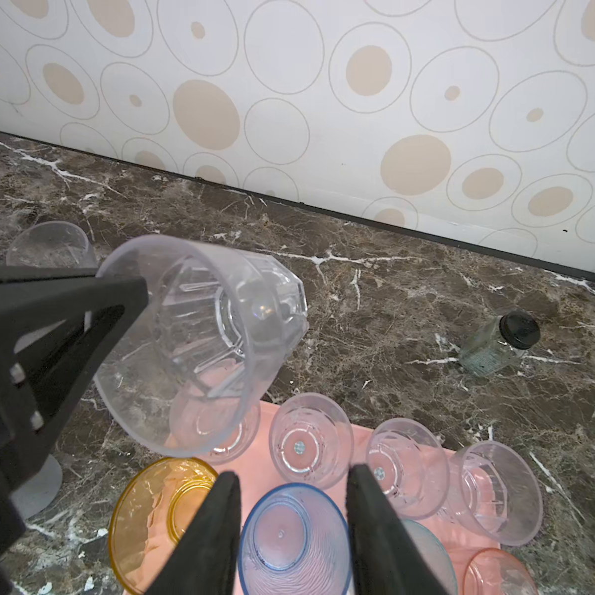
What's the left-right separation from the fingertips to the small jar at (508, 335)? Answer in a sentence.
I need to move sideways to line up with the small jar at (508, 335), and the move is 0.257 m right.
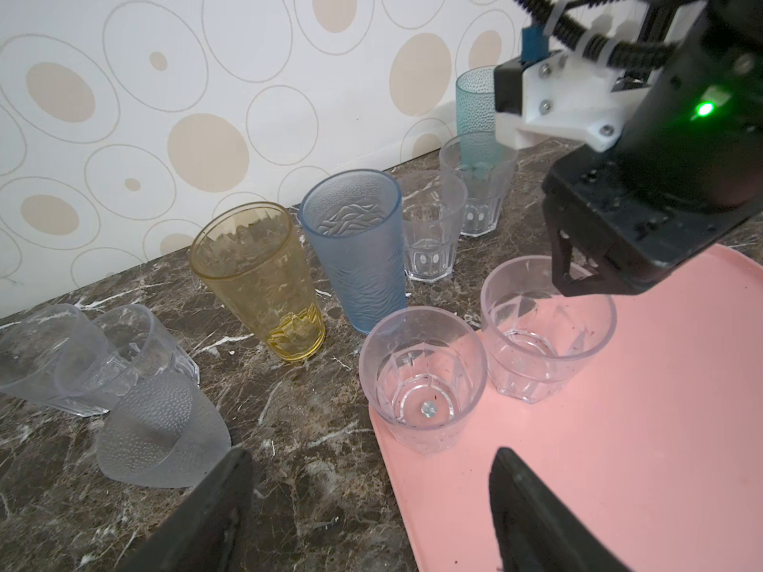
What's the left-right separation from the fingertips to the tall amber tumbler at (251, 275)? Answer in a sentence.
I need to move sideways to line up with the tall amber tumbler at (251, 275), and the move is 0.083 m left.
